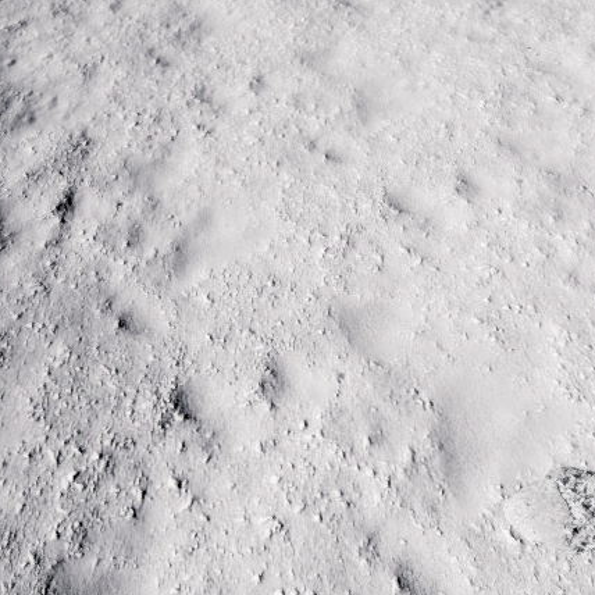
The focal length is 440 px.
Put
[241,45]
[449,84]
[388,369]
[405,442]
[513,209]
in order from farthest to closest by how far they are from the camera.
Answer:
[241,45] → [449,84] → [513,209] → [388,369] → [405,442]

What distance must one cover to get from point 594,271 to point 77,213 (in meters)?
7.12

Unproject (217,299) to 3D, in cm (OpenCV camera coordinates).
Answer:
(-108, 4, 583)

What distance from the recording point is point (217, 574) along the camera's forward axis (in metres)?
4.07

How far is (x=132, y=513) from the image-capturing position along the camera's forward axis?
14.1 ft

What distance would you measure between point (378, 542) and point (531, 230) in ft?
15.0

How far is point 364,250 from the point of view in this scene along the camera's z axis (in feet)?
20.6

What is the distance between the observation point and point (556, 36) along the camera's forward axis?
349 inches

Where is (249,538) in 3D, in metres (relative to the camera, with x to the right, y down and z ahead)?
(-0.48, 2.37, 4.26)

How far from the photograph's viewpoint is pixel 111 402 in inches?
193

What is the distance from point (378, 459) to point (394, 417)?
0.50 meters

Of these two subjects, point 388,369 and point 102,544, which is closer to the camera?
point 102,544

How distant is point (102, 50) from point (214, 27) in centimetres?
237

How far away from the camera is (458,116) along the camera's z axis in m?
7.79

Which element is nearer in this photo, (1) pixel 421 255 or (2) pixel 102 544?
(2) pixel 102 544

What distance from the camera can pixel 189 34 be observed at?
9.18 metres

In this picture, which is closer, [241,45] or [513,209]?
[513,209]

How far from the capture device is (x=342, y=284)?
5.97m

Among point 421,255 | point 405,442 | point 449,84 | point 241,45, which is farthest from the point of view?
point 241,45

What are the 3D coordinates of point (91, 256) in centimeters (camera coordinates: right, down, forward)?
(-291, -57, 603)

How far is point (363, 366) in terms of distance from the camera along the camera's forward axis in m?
5.33

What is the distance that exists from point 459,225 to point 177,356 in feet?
14.0

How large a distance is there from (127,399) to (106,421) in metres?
0.33
